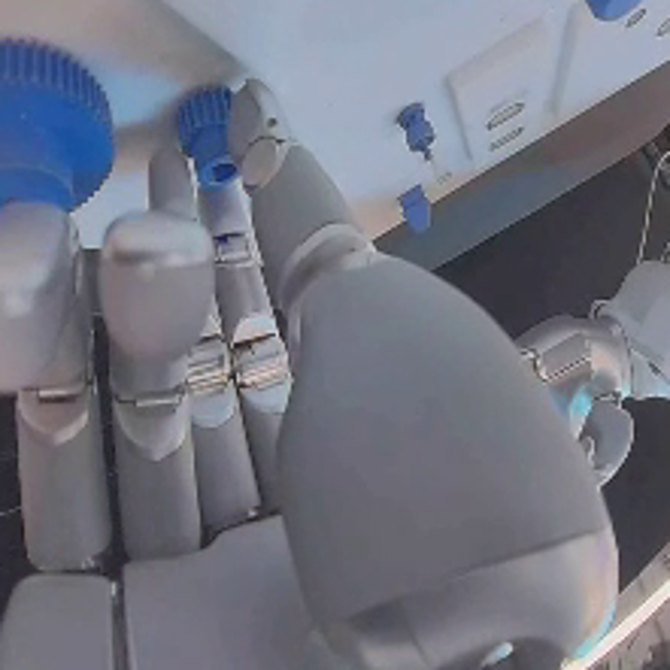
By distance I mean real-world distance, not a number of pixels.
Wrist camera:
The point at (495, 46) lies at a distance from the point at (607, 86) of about 0.153 metres.
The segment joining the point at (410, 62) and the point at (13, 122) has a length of 0.137 metres.
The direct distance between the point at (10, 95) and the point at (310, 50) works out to 0.083 metres.
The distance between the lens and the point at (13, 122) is 0.076 metres.
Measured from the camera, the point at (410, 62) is 0.143 metres away.
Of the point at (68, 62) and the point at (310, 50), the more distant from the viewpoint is the point at (310, 50).
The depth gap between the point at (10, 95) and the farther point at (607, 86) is 0.160 metres.
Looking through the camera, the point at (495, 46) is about 0.153 metres away.
